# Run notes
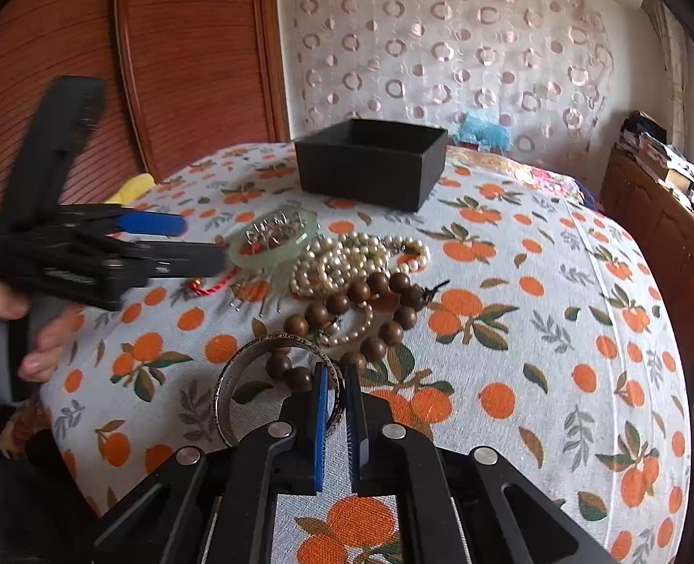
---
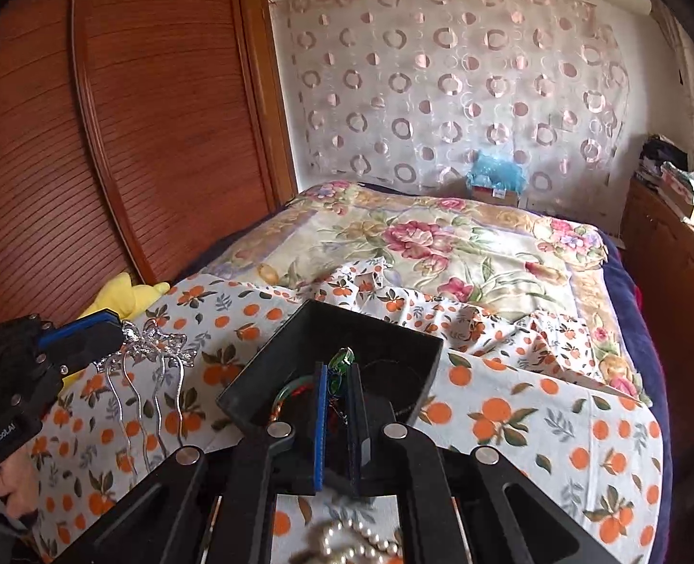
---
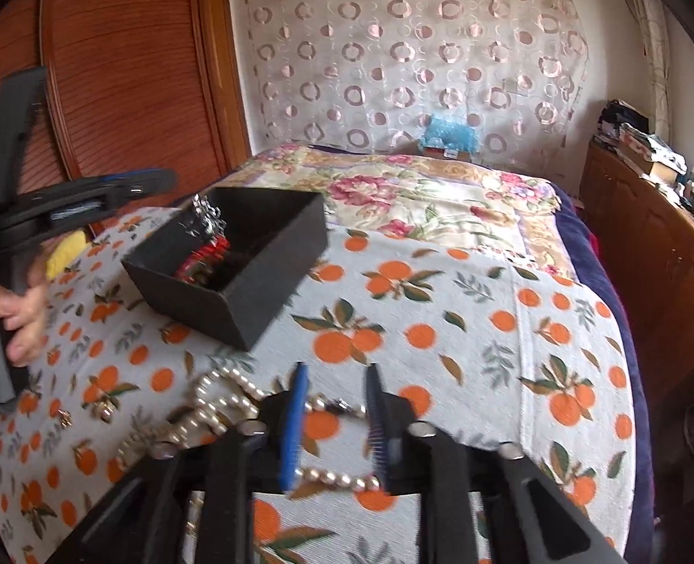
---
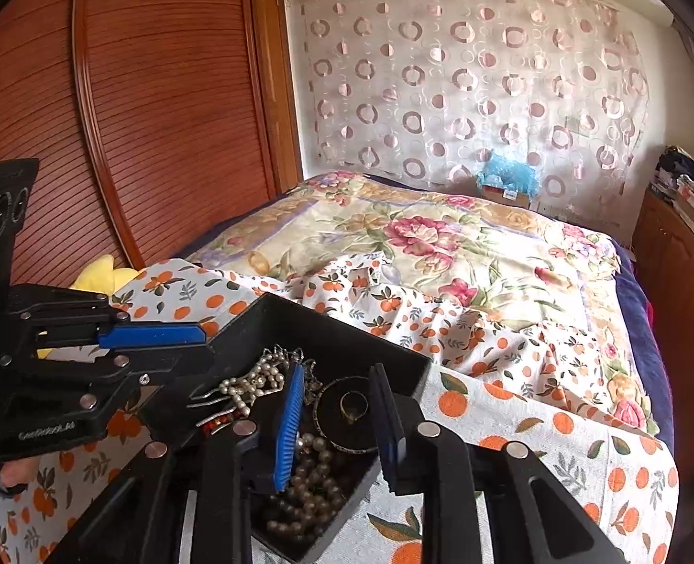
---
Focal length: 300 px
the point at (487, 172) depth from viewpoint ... 160 cm.
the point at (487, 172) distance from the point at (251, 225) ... 145 cm.
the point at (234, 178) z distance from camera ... 106 cm.
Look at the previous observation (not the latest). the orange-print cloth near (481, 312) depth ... 20 cm.
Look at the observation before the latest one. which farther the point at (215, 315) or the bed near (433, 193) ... The bed near (433, 193).
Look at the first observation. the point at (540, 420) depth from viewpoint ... 12 cm.
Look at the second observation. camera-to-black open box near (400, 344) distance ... 24 cm.
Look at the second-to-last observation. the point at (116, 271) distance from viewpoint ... 28 cm.
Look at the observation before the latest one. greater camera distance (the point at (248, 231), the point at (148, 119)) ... The point at (148, 119).
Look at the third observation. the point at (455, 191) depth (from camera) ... 101 cm.
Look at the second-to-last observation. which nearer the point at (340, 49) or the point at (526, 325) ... The point at (526, 325).
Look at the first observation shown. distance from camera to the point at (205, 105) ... 89 cm.
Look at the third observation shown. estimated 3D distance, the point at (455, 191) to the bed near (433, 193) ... 9 cm.
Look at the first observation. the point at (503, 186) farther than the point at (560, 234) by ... 7 cm.
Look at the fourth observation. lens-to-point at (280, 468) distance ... 7 cm.
